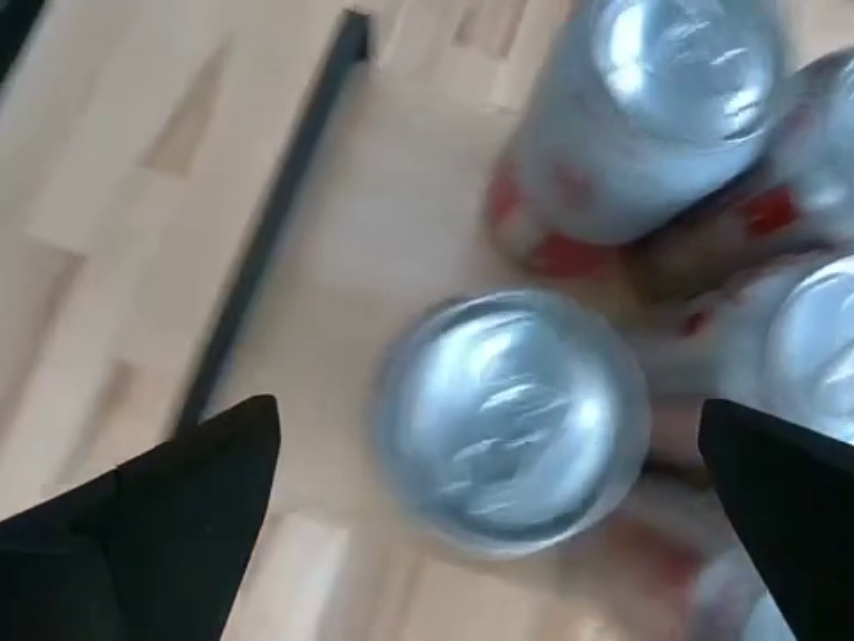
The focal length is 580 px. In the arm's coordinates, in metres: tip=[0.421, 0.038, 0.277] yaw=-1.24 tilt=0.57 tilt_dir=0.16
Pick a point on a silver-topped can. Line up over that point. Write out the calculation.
Silver-topped can: pixel (513, 410)
Going straight down, the gripper lands at: (491, 420)
Gap right in the image ≈ 0.005 m
Gap up in the image ≈ 0.002 m
Image right, in the arm's axes = (cos(yaw), sin(yaw)) = (cos(-1.24), sin(-1.24)) = (0.325, -0.946)
Image up, in the arm's axes = (-sin(yaw), cos(yaw)) = (0.946, 0.325)
Move = gap right × image right + gap up × image up = 0.005 × (0.325, -0.946) + 0.002 × (0.946, 0.325) = (0.004, -0.004) m
Target = tip + move = (0.421, 0.038) + (0.004, -0.004) = (0.425, 0.034) m
Length of the move = √(0.004² + (-0.004)²) = 0.006 m
Lined up already (within 0.02 m)? 0.006 < 0.02, so yes
